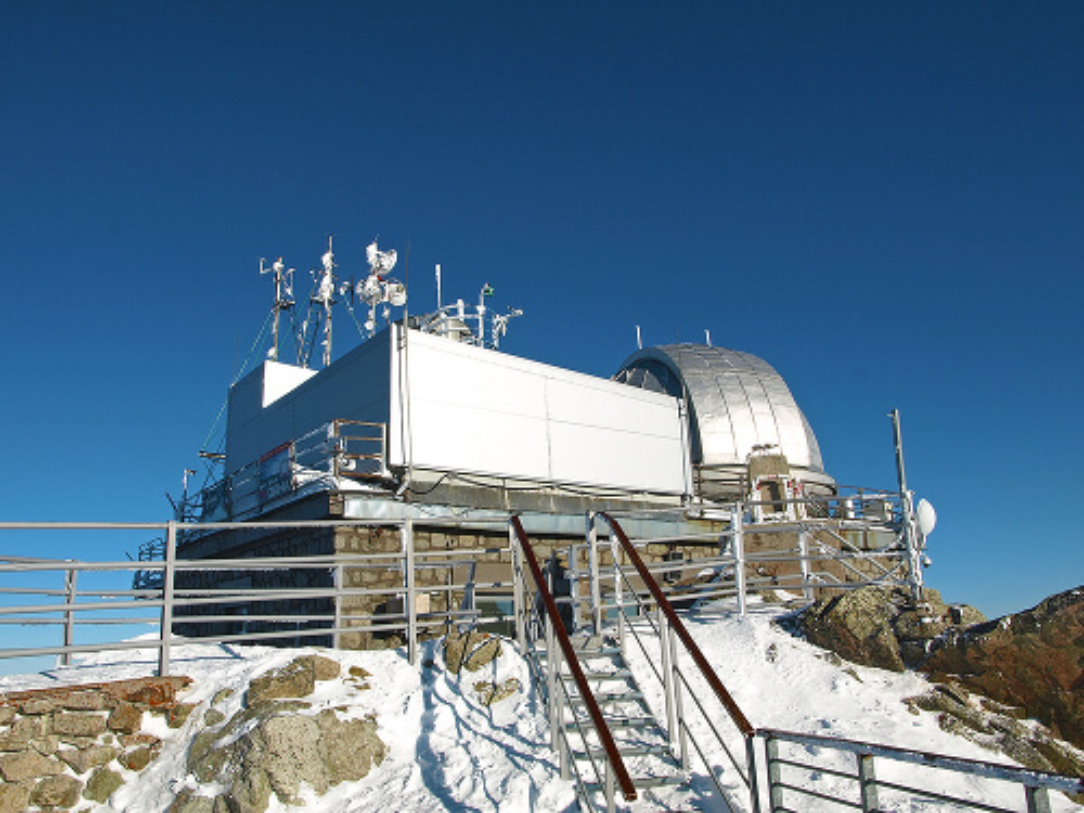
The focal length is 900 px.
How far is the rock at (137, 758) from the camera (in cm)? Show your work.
Edge pixels: (125, 768), (148, 746)
Actual size ≈ 23.9 cm
Size in pixels = √((148 - 125)² + (768 - 746)²) = 32 px
Depth = focal length × actual size / size in pixels = 900 × 23.9 / 32 = 672.2 cm
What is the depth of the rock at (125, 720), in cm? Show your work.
Edge pixels: (107, 718), (142, 718)
Actual size ≈ 26.6 cm
Size in pixels = 142 - 107 = 35 px
Depth = focal length × actual size / size in pixels = 900 × 26.6 / 35 = 684.0 cm
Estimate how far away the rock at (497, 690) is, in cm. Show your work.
Edge pixels: (478, 699), (519, 681)
Actual size ≈ 38.1 cm
Size in pixels = √((519 - 478)² + (699 - 681)²) = 45 px
Depth = focal length × actual size / size in pixels = 900 × 38.1 / 45 = 762.0 cm
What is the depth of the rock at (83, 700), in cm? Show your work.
Edge pixels: (63, 701), (105, 701)
Actual size ≈ 31.3 cm
Size in pixels = 105 - 63 = 42 px
Depth = focal length × actual size / size in pixels = 900 × 31.3 / 42 = 670.7 cm
